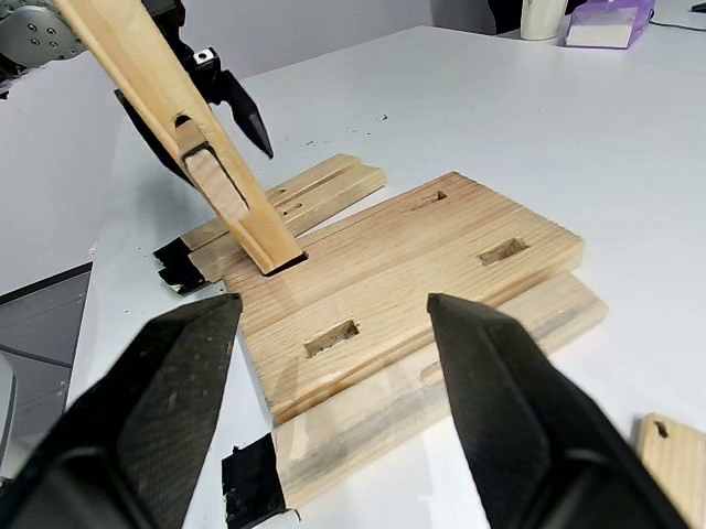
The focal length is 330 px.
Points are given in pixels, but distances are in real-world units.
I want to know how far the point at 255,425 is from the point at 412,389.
around 9.4 cm
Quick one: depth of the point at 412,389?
around 16.5 cm
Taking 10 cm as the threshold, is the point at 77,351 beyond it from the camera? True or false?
true
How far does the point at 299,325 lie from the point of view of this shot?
around 20.4 cm
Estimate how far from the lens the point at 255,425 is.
around 19.4 cm
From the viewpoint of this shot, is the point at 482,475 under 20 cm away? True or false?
true
